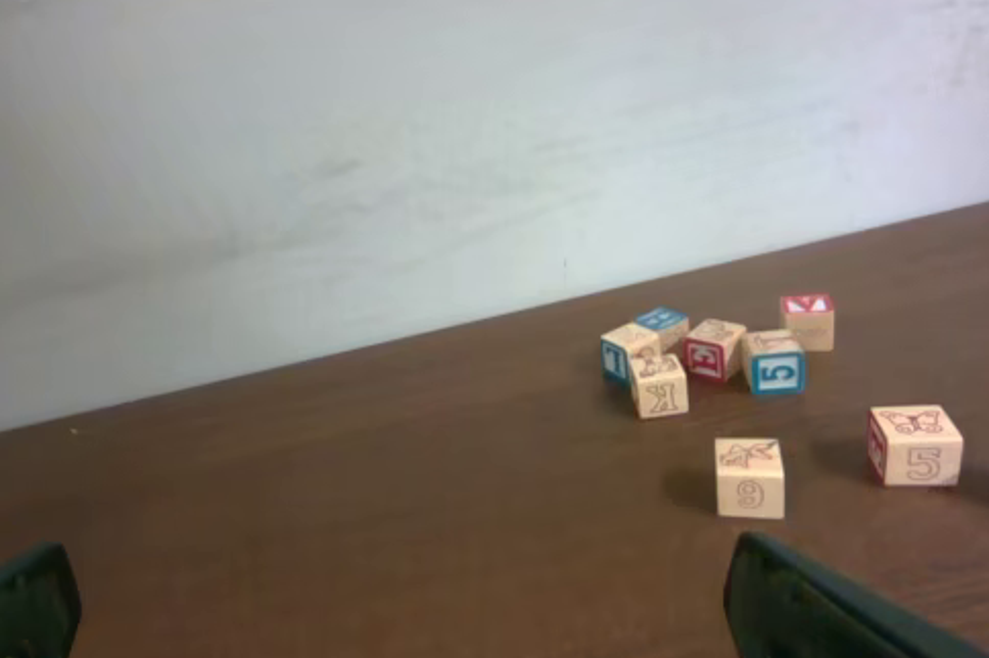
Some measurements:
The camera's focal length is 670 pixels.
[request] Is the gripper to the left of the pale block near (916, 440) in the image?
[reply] yes
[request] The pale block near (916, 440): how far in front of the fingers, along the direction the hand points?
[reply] 0.196 meters
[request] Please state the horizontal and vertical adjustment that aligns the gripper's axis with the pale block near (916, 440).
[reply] 0.249 meters to the right / 0.114 meters down
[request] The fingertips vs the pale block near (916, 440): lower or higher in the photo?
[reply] lower
